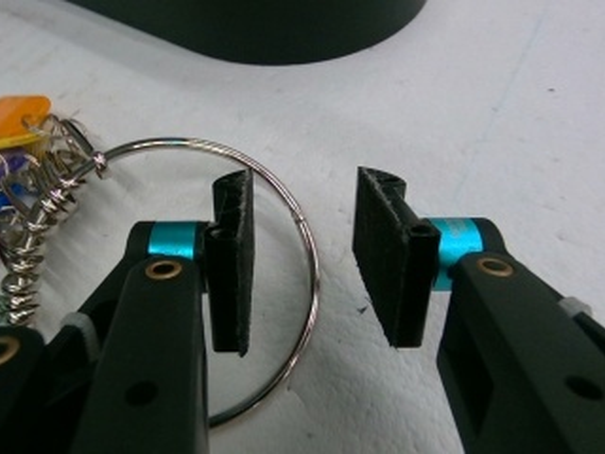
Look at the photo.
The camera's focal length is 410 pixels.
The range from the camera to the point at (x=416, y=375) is 11.0cm.
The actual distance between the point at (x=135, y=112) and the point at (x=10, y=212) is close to 6.5cm.
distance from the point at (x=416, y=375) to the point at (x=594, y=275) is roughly 6.2cm
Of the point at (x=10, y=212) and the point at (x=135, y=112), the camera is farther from the point at (x=135, y=112).
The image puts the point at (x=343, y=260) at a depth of 12.8cm.
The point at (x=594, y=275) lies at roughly 12.6cm from the camera.
